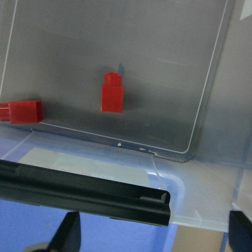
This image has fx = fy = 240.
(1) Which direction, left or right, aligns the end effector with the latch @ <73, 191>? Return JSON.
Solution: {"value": "left"}
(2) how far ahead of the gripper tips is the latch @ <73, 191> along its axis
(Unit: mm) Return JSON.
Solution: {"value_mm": 63}
